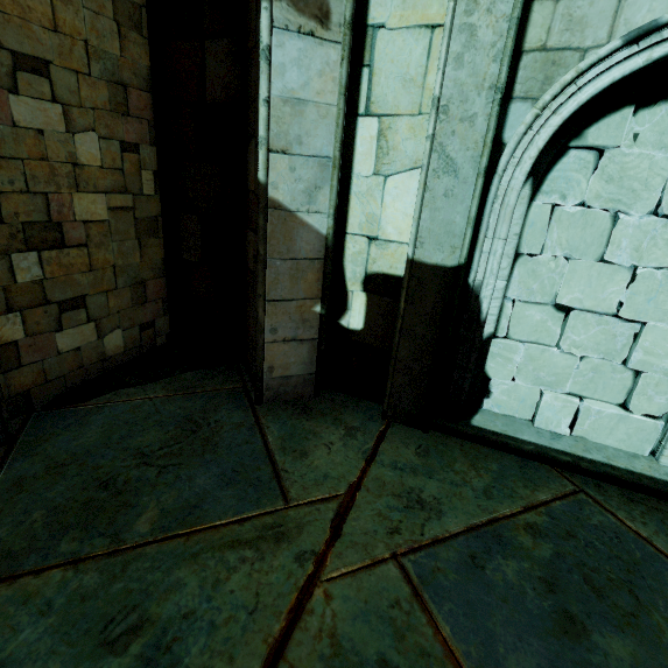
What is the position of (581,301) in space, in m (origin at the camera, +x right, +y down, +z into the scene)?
(2.65, -0.36, 4.07)

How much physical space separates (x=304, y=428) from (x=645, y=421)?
376cm

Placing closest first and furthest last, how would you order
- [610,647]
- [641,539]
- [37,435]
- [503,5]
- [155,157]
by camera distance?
[610,647], [503,5], [641,539], [37,435], [155,157]

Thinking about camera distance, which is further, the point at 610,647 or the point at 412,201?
the point at 412,201

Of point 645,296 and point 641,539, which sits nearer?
point 641,539

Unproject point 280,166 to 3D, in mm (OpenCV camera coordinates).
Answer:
(-550, -1708, 3758)

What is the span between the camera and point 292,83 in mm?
3519

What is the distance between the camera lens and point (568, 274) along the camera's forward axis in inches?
160

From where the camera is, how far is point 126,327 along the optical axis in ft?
16.7

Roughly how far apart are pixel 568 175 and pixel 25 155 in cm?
538

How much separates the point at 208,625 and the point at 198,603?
16 cm

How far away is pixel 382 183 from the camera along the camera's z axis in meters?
4.09

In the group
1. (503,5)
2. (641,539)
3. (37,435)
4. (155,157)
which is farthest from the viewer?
(155,157)

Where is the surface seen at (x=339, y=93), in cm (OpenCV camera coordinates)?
(5, -240, 370)

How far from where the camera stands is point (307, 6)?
131 inches

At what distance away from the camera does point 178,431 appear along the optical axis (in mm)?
4074

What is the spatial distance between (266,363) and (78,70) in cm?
369

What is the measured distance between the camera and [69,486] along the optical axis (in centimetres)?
325

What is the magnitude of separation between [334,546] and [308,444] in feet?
4.05

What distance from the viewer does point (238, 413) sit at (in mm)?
4499

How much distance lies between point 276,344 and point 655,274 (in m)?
4.01

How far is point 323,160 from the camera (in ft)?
12.8

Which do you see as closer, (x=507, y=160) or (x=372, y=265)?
(x=507, y=160)
